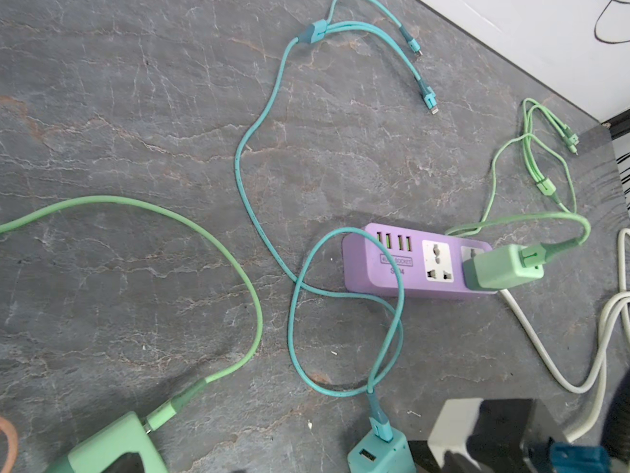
Is a left pan the correct fix for the purple power strip being off-centre?
=> no
If the camera rolled a full turn around its lens axis, which side of the image would the purple power strip be on, right or left?
=> right
